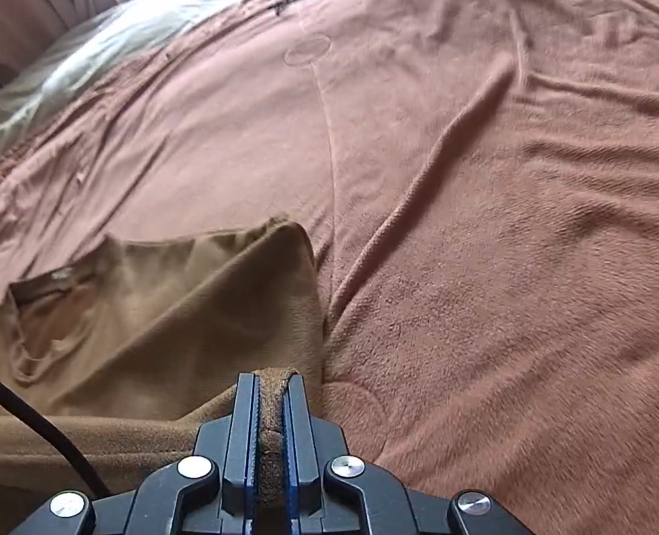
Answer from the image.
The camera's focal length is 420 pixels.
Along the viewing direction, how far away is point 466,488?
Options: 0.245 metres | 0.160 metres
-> 0.160 metres
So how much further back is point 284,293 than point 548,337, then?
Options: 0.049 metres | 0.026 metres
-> 0.049 metres
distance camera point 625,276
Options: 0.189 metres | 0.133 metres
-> 0.189 metres
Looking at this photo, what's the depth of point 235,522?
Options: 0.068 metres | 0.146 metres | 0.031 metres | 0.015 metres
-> 0.068 metres
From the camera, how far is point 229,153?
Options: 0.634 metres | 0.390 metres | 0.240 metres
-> 0.390 metres
